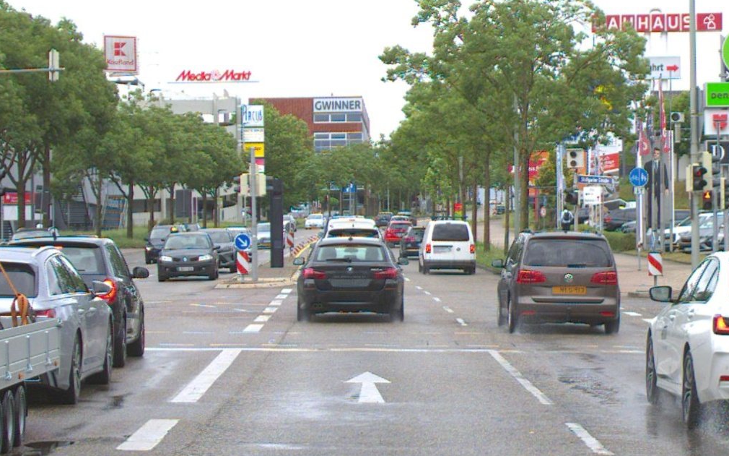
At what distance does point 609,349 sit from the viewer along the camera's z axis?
3341 cm

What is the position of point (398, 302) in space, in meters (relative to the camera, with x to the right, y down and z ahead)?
(0.56, 1.24, 41.49)

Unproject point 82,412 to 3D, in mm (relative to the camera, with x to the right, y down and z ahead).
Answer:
(-2452, 1591, 21544)

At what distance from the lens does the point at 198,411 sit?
21.7 m

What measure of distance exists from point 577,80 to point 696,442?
61.8 metres

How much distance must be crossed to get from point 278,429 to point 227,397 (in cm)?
408

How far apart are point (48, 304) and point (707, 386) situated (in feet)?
17.5

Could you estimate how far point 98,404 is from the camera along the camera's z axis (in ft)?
73.9

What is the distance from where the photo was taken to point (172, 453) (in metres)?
17.4

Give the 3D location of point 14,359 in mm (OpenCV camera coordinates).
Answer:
(-2280, 851, 16116)

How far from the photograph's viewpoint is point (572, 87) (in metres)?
79.8

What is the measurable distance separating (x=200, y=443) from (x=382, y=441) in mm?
1356

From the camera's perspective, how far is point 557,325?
125ft

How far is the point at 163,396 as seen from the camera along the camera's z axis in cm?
2357

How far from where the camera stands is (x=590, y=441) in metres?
18.7

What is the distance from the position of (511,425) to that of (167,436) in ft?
9.75

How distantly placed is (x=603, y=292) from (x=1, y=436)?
77.1 feet

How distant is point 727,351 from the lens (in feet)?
62.3
